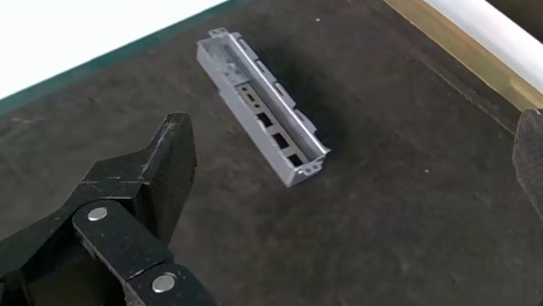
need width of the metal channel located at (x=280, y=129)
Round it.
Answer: About 4 centimetres.
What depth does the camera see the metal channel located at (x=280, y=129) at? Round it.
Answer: The metal channel located at (x=280, y=129) sits about 35 centimetres away.
